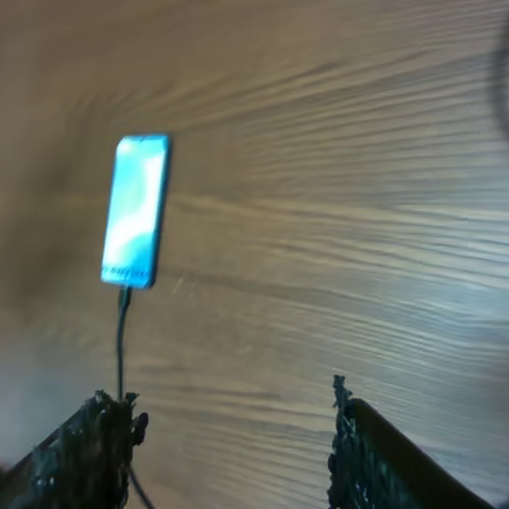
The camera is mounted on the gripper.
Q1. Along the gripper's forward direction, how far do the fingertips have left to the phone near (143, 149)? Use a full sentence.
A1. Measured along the approach axis, the fingertips are short of the phone near (143, 149) by 415 millimeters.

